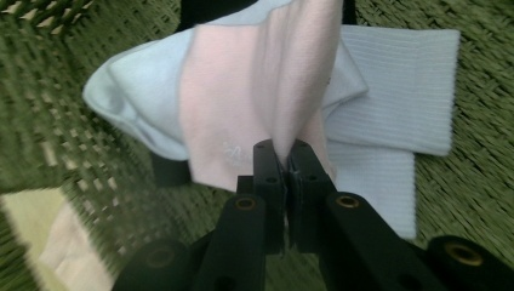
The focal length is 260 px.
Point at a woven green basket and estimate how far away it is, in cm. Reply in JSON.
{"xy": [63, 148], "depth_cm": 15.2}
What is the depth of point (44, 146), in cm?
14.1
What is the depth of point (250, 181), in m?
0.091
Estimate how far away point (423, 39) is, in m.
0.146
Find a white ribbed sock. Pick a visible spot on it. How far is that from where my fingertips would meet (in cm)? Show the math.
Where the fingertips would meet: pixel (277, 160), depth ≈ 11.2 cm
White ribbed sock: pixel (399, 118), depth ≈ 14.4 cm
Ahead = object depth − fingertip depth = 14.4 − 11.2 = 3.2 cm
Right of the fingertips ≈ 7.0 cm
Down from the fingertips ≈ -2.1 cm
Straight-line distance = √(ahead² + right² + down²) = √(3.2² + 7.0² + (-2.1)²) = 8.0 cm
